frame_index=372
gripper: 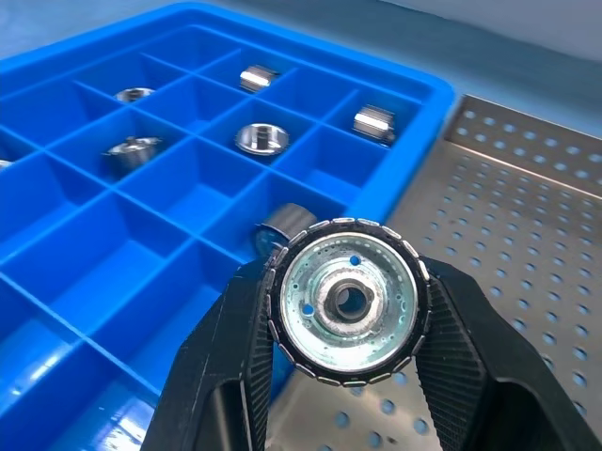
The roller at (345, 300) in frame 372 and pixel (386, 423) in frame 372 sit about 9.9 cm from each other.
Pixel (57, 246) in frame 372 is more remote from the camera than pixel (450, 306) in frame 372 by 9.3 cm.
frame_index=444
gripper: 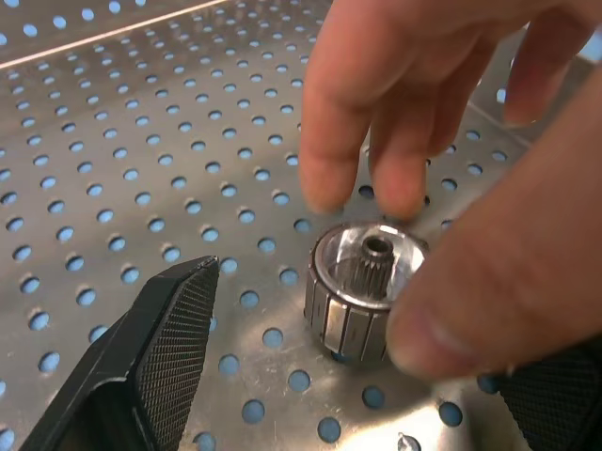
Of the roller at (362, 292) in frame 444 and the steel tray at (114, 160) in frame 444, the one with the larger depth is the steel tray.
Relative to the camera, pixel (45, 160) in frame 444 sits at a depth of 16.7 cm.
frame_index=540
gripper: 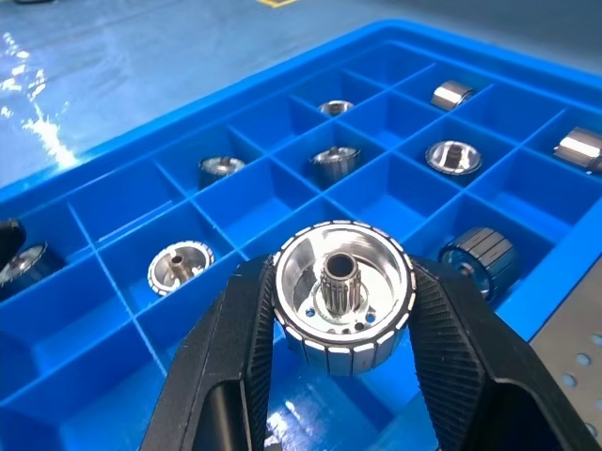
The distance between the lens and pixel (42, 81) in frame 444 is 20.0 cm.
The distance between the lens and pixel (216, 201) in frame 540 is 22.1 cm.
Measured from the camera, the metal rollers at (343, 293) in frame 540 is 8.5 cm away.
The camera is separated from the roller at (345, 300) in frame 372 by 8.5 cm.
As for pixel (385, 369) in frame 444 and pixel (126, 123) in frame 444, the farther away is pixel (126, 123) in frame 444.
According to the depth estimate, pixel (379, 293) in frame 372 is 8.3 cm from the camera.
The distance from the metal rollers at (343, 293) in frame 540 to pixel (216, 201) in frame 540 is 15.1 cm.
